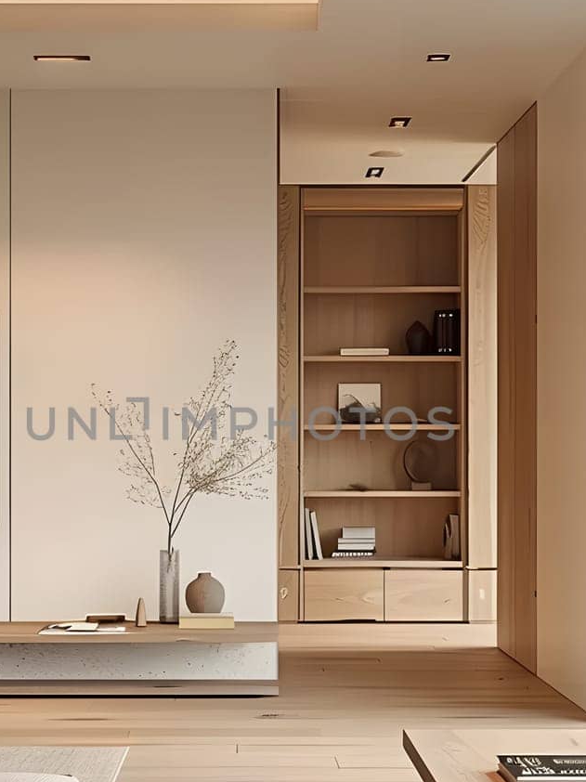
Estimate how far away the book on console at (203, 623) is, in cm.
560.5
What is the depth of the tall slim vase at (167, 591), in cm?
567.2
